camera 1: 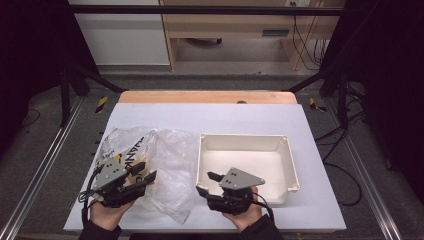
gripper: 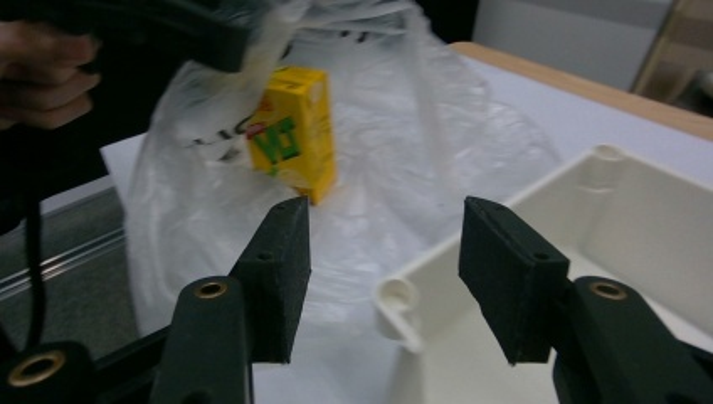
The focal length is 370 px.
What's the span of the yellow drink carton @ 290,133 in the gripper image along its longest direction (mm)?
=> 97 mm
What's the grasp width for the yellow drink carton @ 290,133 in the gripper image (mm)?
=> 67 mm
